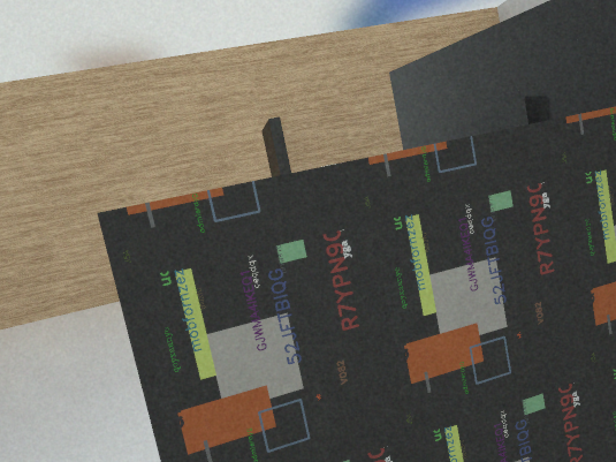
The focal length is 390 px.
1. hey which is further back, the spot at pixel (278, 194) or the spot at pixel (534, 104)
The spot at pixel (534, 104)
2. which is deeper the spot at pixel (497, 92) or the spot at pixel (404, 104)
The spot at pixel (404, 104)
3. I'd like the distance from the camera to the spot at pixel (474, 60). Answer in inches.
About 35.4 inches
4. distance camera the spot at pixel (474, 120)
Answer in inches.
About 36.7 inches
